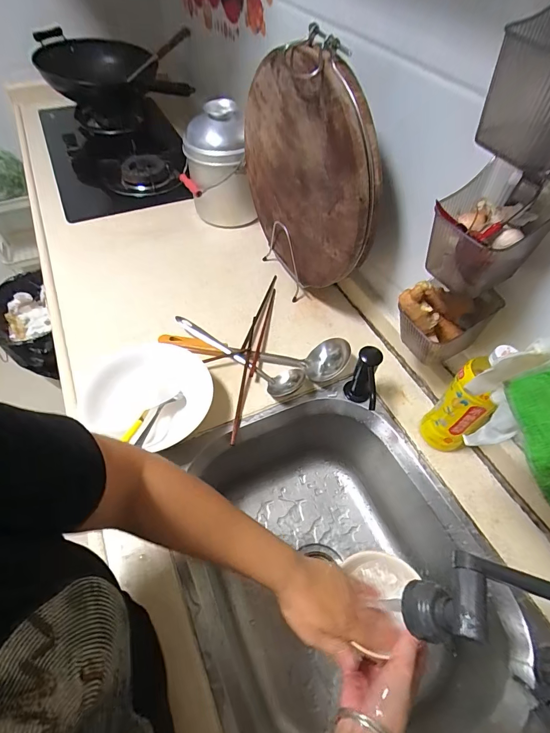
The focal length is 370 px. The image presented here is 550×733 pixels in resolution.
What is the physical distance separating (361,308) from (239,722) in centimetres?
69.8

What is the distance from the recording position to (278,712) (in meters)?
0.550

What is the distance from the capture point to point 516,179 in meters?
0.423

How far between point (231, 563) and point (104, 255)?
0.774m

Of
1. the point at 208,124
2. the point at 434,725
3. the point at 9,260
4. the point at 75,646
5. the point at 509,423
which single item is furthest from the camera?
the point at 9,260

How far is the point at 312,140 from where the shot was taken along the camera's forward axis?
1.907ft

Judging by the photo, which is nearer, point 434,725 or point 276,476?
point 434,725

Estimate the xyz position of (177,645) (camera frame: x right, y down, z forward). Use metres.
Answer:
(-0.114, 0.327, 0.430)

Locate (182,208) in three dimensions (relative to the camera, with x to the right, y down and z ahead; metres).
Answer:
(-0.253, -0.433, 1.004)

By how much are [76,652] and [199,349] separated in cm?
50.4

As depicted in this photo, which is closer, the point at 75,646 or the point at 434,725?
the point at 75,646

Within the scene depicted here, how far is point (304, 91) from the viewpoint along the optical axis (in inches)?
21.86

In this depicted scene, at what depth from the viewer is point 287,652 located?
597mm

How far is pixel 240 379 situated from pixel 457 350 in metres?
0.354

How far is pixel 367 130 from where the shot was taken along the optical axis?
19.80 inches

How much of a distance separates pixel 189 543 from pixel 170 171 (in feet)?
3.406

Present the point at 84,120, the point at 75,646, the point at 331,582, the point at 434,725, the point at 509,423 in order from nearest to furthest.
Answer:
the point at 75,646, the point at 509,423, the point at 331,582, the point at 434,725, the point at 84,120

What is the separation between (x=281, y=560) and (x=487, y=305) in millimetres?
438

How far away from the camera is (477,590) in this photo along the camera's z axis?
323mm

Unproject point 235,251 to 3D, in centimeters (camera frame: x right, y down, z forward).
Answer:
(-9.8, -28.6, 91.1)

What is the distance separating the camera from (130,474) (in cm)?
34.2

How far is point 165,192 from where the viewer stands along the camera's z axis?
3.326 ft
